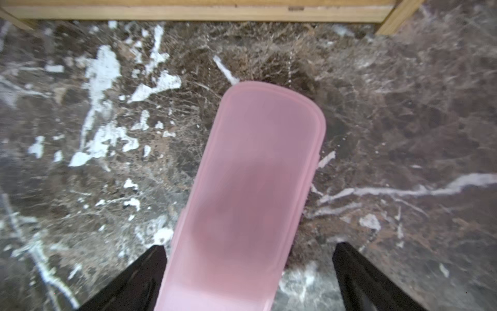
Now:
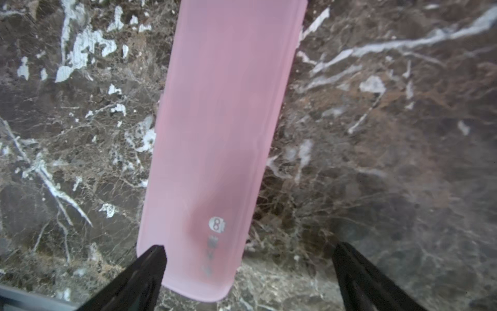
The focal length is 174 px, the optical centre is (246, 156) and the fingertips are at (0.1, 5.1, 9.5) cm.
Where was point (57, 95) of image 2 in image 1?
[69, 179]
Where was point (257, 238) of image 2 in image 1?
out of view
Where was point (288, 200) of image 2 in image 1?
out of view
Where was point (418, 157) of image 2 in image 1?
[408, 291]
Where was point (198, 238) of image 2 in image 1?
out of view
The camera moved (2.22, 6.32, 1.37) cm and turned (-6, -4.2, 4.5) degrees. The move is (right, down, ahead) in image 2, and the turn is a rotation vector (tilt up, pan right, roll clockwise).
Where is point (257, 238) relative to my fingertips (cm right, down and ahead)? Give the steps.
In image 1: out of view, so can't triangulate
Depth by eye ≈ 12.6 cm
Right of the camera ≈ 0.8 cm
Down from the camera ≈ 5.5 cm
From the fingertips = (right, down, depth) − fingertips = (0.8, 5.5, 12.6) − (0.1, 5.1, 9.5) = (0.7, 0.4, 3.1) cm
Between the fingers? no
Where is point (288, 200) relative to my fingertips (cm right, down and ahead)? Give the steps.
In image 1: out of view, so can't triangulate
Depth by eye ≈ 12.0 cm
Right of the camera = (x − centre x) × depth / focal length = (288 − 246) × 12.0 / 174 = 2.9 cm
Down from the camera = (y − centre y) × depth / focal length = (200 − 156) × 12.0 / 174 = 3.0 cm
From the fingertips = (right, down, depth) − fingertips = (2.9, 3.0, 12.0) − (0.1, 5.1, 9.5) = (2.8, -2.1, 2.5) cm
Between the fingers? no
